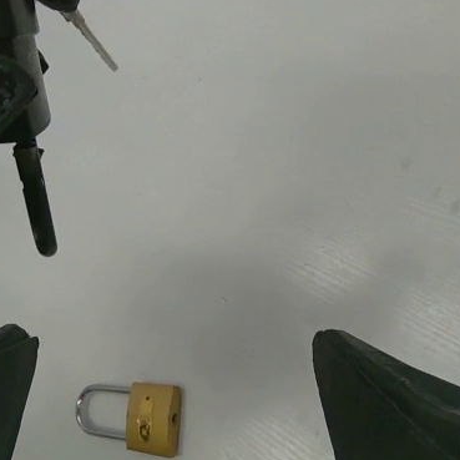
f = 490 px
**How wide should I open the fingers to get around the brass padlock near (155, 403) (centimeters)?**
4.9 centimeters

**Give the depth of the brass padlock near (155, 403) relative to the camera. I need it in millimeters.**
402 millimeters

